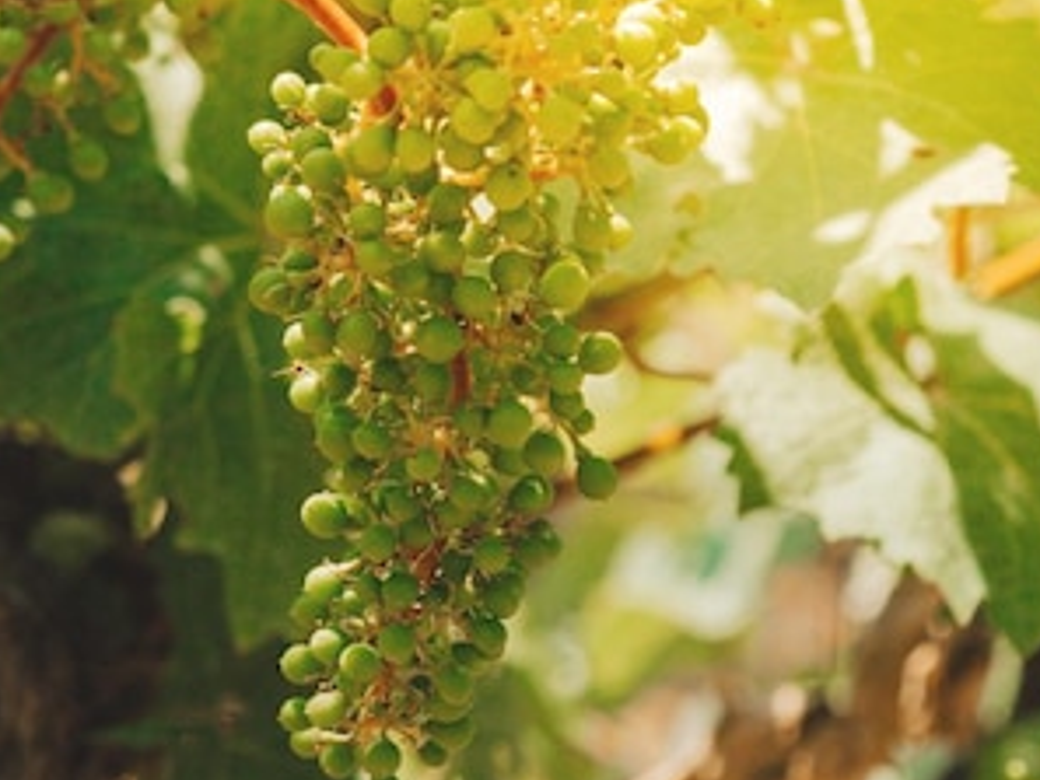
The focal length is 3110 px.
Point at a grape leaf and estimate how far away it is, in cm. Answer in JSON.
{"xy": [236, 355], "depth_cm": 62.8}
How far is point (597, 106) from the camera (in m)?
0.464
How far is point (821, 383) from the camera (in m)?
0.651
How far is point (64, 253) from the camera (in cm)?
64.7
